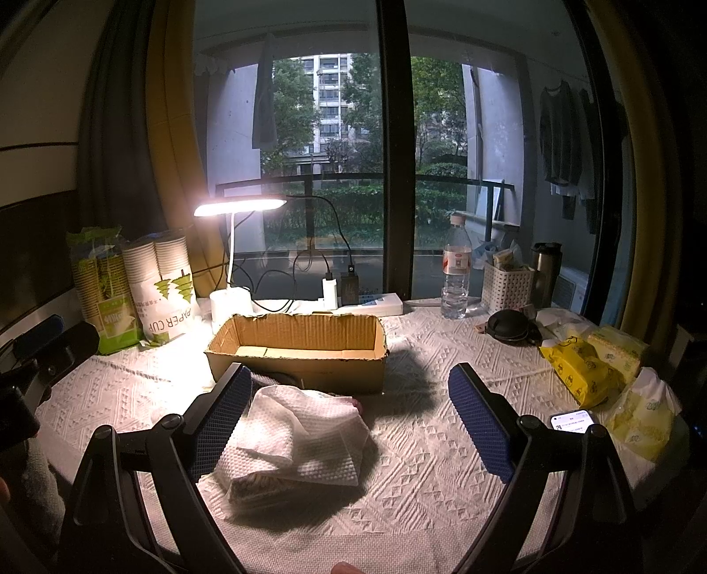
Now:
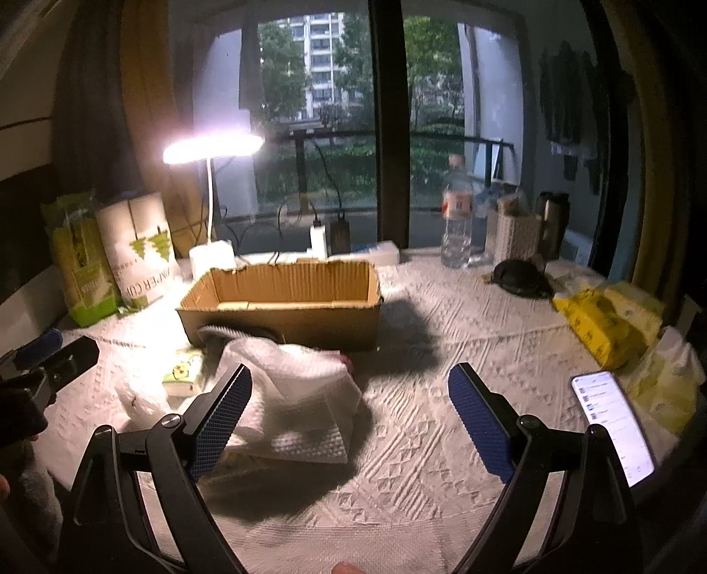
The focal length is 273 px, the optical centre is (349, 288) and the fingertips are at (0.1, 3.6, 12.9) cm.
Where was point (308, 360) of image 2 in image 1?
[326, 404]
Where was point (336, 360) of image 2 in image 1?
[349, 404]
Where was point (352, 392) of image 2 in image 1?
[362, 430]
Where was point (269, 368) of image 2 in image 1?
[296, 410]
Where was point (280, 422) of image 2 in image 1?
[305, 452]
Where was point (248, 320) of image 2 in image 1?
[272, 367]
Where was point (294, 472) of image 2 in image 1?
[315, 492]
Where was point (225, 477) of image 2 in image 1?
[257, 496]
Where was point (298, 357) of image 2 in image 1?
[319, 401]
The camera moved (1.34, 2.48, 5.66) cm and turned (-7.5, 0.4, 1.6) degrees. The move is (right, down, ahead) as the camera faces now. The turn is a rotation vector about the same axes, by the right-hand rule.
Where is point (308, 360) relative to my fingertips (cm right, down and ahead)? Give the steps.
Same point in image 1: (326, 404)
Lens distortion: small
With the camera's turn undone = (326, 404) rotated by (7.5, -0.4, -1.6) degrees = (328, 364)
Parallax in x = 328 − 308 = 20 px
Pixels from centre = 328 − 349 = -21 px
Depth = (focal length × move right − pixels from centre × move ahead) / parallax = (273 × 1.34 − (-21) × 5.66) / 20 = (365.82 − (-118.86)) / 20 = 484.68 / 20 = 24.2 cm
Right of the camera ≈ -3.8 cm
Down from the camera ≈ 6.6 cm
From the fingertips = (right, down, depth) − fingertips = (-3.8, 6.6, 24.2) − (0.1, 3.6, 12.9) = (-3.9, 3.0, 11.3) cm
Is that point where the fingertips would close? no
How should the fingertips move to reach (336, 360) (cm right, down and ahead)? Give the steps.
Same point in image 1: (349, 404)
Lens distortion: small
With the camera's turn undone = (349, 404) rotated by (7.5, -0.4, -1.6) degrees = (350, 364)
Parallax in x = 350 − 336 = 14 px
Pixels from centre = 350 − 349 = 1 px
Depth = (focal length × move right − pixels from centre × move ahead) / parallax = (273 × 1.34 − 1 × 5.66) / 14 = (365.82 − 5.66) / 14 = 360.16 / 14 = 25.7 cm
Right of the camera ≈ -1.3 cm
Down from the camera ≈ 7.0 cm
From the fingertips = (right, down, depth) − fingertips = (-1.3, 7.0, 25.7) − (0.1, 3.6, 12.9) = (-1.4, 3.4, 12.8) cm
Is that point where the fingertips would close? no
